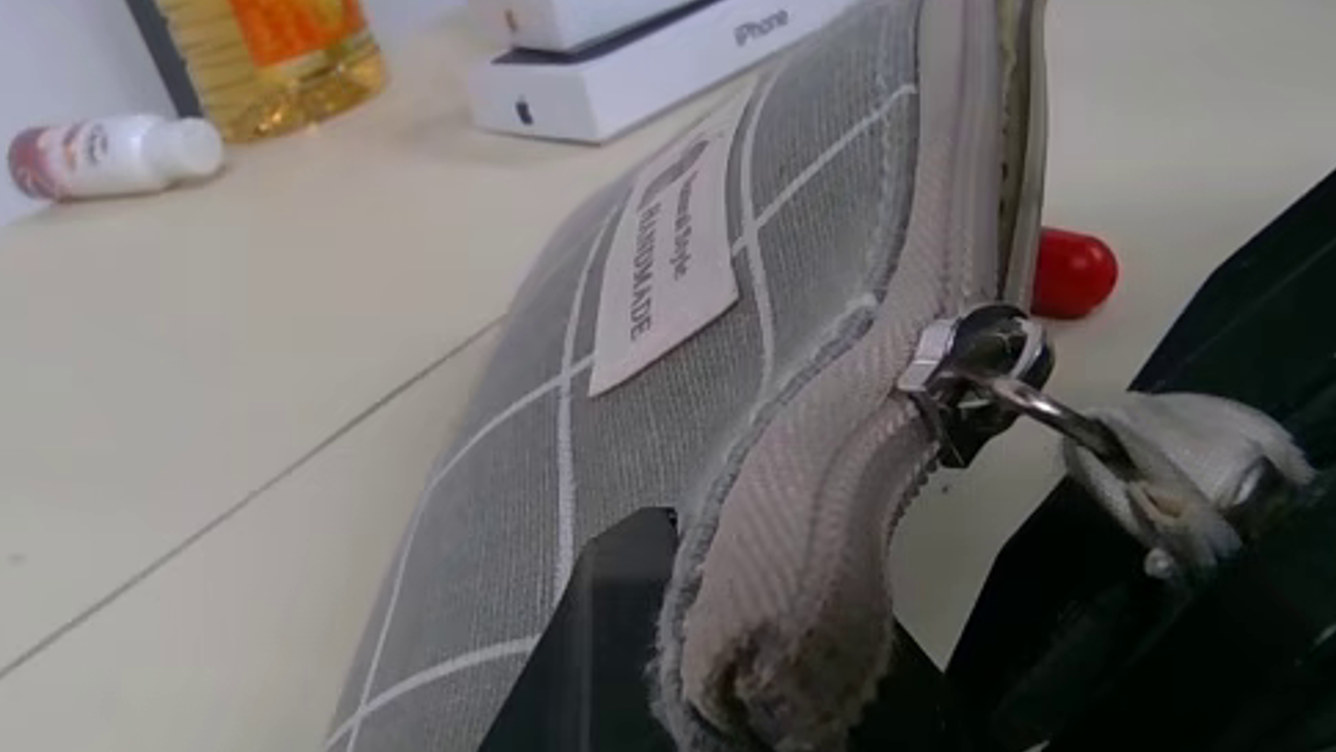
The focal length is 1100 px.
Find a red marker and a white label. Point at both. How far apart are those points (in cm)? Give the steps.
Red marker: pixel (1075, 265), depth ≈ 21.9 cm
White label: pixel (670, 274), depth ≈ 13.7 cm
Offset across the image ≈ 8.9 cm
Depth offset = 21.9 - 13.7 = 8.2 cm
Straight-line distance = √(offset across the image² + depth offset²) = √(8.9² + 8.2²) = 12.1 cm
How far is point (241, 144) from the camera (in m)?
0.57
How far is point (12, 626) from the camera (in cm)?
23.8
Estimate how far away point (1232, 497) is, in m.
0.07
